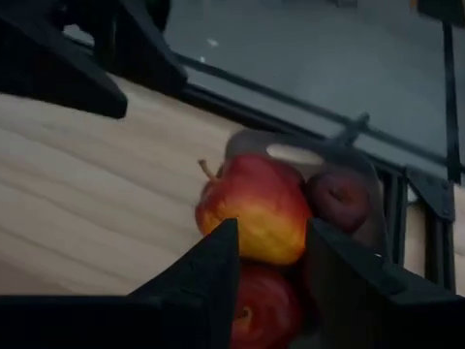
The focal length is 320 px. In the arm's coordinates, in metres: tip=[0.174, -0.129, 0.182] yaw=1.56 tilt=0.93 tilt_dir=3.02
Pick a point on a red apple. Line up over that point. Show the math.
Red apple: pixel (257, 309)
Going straight down, the gripper lands at: (225, 317)
Gap right in the picture: about 0.013 m
Gap up in the picture: about -0.007 m, after correcting for the viewing angle (in raw pixels, the point is above the landing spot)
Picture right, in the arm's axes = (cos(yaw), sin(yaw)) = (cos(1.56), sin(1.56)) = (0.011, 1.000)
Picture up, in the arm's axes = (-sin(yaw), cos(yaw)) = (-1.000, 0.011)
Move = gap right * picture right + gap up * picture up = 0.013 * (0.011, 1.000) + (-0.007) * (-1.000, 0.011) = (0.007, 0.013) m
Goal = tip + move = (0.174, -0.129) + (0.007, 0.013) = (0.181, -0.116) m
Distance to move = sqrt(0.007^2 + 0.013^2) = 0.015 m
Lined up before the move (within 0.02 m)? 0.015 < 0.02, so yes
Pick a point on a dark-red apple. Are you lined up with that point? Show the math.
Dark-red apple: pixel (339, 198)
Going straight down, the gripper lands at: (225, 317)
Gap right in the picture: about 0.089 m
Gap up in the picture: about 0.087 m
Picture right, in the arm's axes = (cos(yaw), sin(yaw)) = (cos(1.56), sin(1.56)) = (0.011, 1.000)
Picture up, in the arm's axes = (-sin(yaw), cos(yaw)) = (-1.000, 0.011)
Move = gap right * picture right + gap up * picture up = 0.089 * (0.011, 1.000) + 0.087 * (-1.000, 0.011) = (-0.086, 0.090) m
Goal = tip + move = (0.174, -0.129) + (-0.086, 0.090) = (0.088, -0.039) m
Distance to move = sqrt((-0.086)^2 + 0.090^2) = 0.124 m
Lined up (within 0.02 m)? 0.124 >= 0.02, so no
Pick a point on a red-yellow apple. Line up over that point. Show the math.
Red-yellow apple: pixel (252, 209)
Going straight down, the gripper lands at: (225, 317)
Gap right in the picture: about 0.005 m
Gap up in the picture: about 0.049 m
Picture right, in the arm's axes = (cos(yaw), sin(yaw)) = (cos(1.56), sin(1.56)) = (0.011, 1.000)
Picture up, in the arm's axes = (-sin(yaw), cos(yaw)) = (-1.000, 0.011)
Move = gap right * picture right + gap up * picture up = 0.005 * (0.011, 1.000) + 0.049 * (-1.000, 0.011) = (-0.049, 0.006) m
Goal = tip + move = (0.174, -0.129) + (-0.049, 0.006) = (0.125, -0.123) m
Distance to move = sqrt((-0.049)^2 + 0.006^2) = 0.049 m
Lined up before the move (within 0.02 m)? 0.049 >= 0.02, so no
